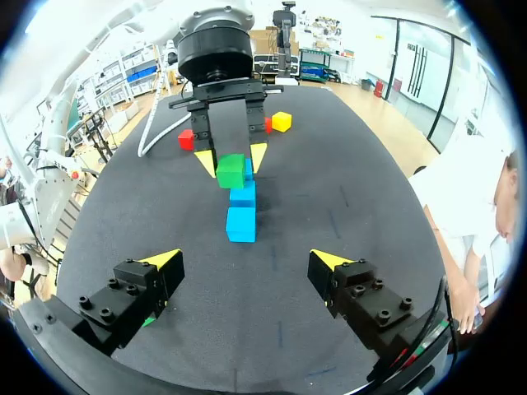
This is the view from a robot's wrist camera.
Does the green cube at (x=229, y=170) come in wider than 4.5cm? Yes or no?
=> no
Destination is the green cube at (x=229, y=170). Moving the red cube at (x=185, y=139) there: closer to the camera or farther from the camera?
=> closer
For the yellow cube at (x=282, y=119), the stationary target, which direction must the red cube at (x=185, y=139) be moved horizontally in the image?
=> right
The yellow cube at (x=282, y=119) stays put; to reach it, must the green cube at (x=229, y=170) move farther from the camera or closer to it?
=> farther
